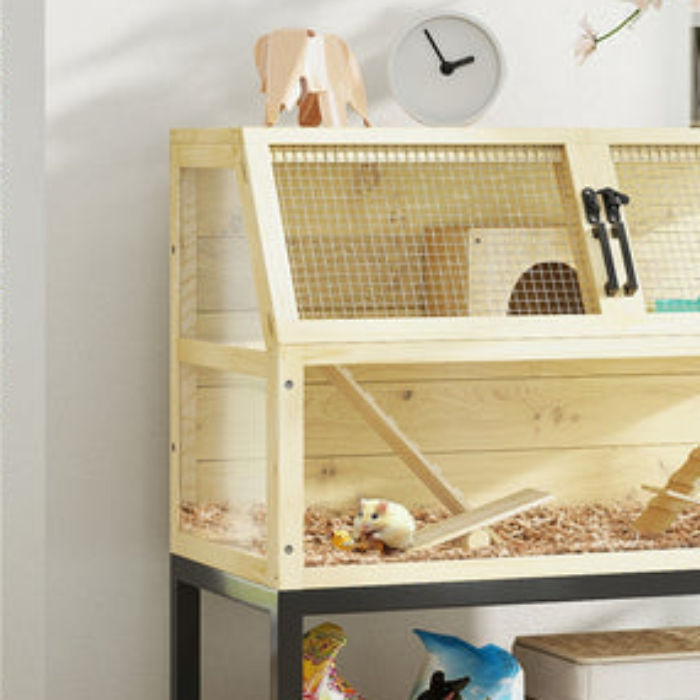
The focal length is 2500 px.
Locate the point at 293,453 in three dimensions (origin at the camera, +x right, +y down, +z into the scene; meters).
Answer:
(-0.07, 0.13, 3.16)

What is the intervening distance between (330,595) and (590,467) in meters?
0.57

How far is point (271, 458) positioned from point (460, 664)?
457 millimetres

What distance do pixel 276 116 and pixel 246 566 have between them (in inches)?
24.7

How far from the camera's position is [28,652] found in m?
3.67

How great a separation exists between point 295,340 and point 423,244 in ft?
1.00

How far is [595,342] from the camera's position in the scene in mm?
3304

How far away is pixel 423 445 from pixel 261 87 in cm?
56

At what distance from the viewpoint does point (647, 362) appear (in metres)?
3.62

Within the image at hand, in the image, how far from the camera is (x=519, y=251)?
3.39 m

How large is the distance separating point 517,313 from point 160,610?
70 cm

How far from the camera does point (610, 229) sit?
3.35m

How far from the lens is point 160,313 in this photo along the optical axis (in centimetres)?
361

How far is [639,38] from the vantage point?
3824mm

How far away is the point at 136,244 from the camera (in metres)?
3.59

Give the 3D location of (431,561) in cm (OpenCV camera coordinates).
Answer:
(11, 27, 326)

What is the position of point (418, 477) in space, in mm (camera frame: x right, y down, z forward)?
(95, 176, 3460)

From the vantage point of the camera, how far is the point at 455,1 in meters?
3.72
